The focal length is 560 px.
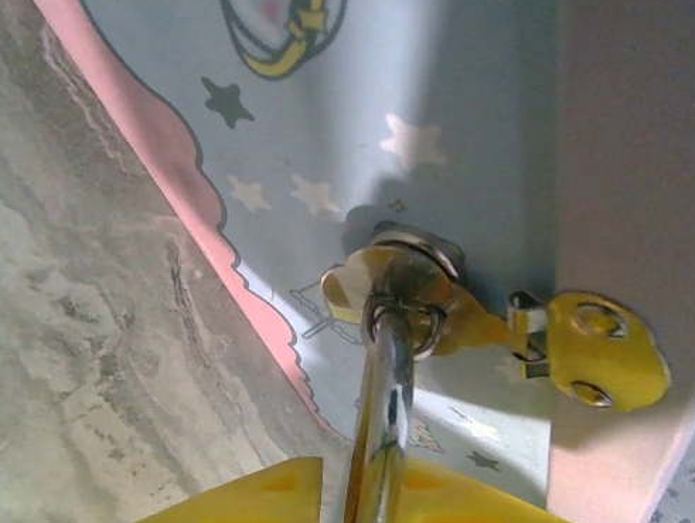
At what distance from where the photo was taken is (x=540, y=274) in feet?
0.20

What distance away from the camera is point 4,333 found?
0.227 feet

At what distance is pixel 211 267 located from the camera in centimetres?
9.8

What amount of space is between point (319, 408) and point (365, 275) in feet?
0.24

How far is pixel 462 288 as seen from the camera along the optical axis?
0.227 feet

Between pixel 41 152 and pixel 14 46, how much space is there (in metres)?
0.01

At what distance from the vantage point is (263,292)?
0.10m

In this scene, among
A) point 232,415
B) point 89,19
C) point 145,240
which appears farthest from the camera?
point 232,415

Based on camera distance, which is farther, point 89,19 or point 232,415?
point 232,415

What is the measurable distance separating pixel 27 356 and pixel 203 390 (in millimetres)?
37

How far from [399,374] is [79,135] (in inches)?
2.03

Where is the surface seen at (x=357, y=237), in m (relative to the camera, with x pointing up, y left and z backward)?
(0.003, -0.001, -0.075)

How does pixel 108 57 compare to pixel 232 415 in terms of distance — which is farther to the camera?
pixel 232 415

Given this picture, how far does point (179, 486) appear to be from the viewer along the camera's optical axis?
103 mm

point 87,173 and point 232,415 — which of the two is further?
point 232,415

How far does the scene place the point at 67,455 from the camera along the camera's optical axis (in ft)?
0.27

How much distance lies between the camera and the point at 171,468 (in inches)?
3.97

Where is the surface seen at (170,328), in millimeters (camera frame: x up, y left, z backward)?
(-11, 30, -93)

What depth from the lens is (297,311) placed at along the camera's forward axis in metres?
0.10

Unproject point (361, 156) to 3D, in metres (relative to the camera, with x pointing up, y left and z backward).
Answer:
(0.012, -0.002, -0.063)

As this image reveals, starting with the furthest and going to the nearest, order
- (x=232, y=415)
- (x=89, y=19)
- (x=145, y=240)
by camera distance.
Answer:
(x=232, y=415) > (x=145, y=240) > (x=89, y=19)

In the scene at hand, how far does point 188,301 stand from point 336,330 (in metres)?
0.03

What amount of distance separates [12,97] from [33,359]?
3.4 cm
